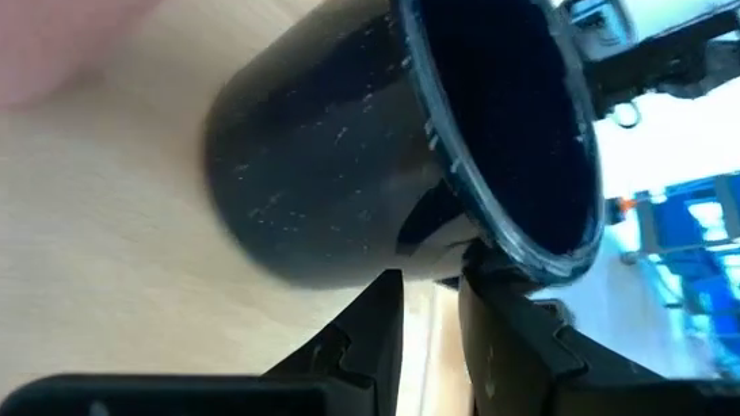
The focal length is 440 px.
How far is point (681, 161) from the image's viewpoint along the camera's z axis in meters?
2.40

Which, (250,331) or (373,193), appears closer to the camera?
(373,193)

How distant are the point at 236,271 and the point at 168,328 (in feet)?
0.08

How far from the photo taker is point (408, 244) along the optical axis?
0.330 feet

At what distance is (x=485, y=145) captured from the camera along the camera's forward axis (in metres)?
0.15

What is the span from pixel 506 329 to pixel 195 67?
0.12 m

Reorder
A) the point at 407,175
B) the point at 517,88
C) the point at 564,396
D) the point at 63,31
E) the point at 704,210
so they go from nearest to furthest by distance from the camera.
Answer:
the point at 564,396 < the point at 407,175 < the point at 63,31 < the point at 517,88 < the point at 704,210

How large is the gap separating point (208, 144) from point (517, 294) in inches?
4.07

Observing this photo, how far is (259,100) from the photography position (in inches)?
4.68

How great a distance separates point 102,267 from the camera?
4.37 inches

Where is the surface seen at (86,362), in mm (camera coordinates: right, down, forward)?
(-67, 37, 105)

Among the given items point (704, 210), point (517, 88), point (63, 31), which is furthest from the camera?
point (704, 210)

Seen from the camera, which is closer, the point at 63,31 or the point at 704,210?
the point at 63,31

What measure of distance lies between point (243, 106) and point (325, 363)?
0.09 meters

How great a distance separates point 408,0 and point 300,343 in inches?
4.42

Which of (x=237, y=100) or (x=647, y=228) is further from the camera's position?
(x=647, y=228)

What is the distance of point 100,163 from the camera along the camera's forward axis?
0.12 m

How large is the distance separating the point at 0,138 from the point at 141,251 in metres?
0.04

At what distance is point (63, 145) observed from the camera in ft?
0.36

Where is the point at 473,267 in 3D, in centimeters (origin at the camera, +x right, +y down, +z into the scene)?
(2.2, 1.3, 9.4)

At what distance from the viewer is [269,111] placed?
0.11 meters

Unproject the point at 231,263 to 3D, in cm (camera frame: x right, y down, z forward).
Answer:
(-4.3, 1.7, 13.6)

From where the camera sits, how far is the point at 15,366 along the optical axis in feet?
0.31
